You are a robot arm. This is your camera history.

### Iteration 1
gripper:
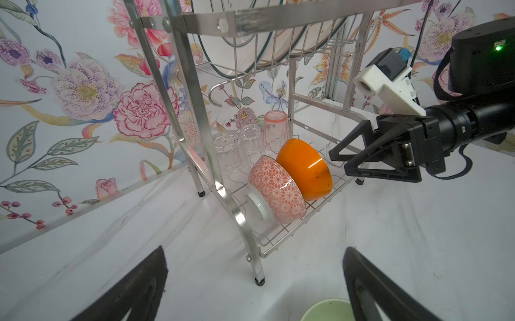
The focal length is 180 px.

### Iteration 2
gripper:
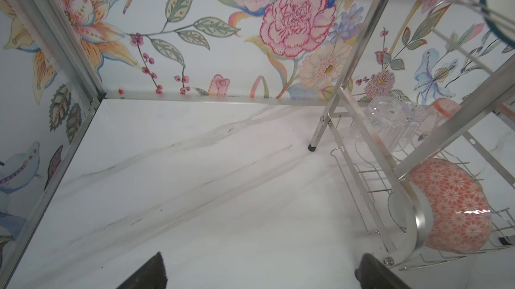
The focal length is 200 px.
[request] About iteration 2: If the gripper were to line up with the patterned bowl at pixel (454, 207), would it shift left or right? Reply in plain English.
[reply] Relative to my fingers, the patterned bowl at pixel (454, 207) is on my right.
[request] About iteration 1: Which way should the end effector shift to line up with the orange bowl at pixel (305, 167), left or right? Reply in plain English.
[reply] With the gripper as reference, the orange bowl at pixel (305, 167) sits to the right.
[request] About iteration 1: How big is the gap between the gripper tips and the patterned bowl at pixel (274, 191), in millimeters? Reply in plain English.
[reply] Measured from the fingertips, the patterned bowl at pixel (274, 191) is 168 mm away.
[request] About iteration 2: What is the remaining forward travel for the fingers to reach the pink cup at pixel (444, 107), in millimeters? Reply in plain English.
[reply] The remaining forward travel before the fingers are even with the pink cup at pixel (444, 107) is 288 mm.
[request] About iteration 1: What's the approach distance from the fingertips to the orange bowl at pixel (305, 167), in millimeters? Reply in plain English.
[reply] The gripper's remaining advance to be level with the orange bowl at pixel (305, 167) is 187 mm.
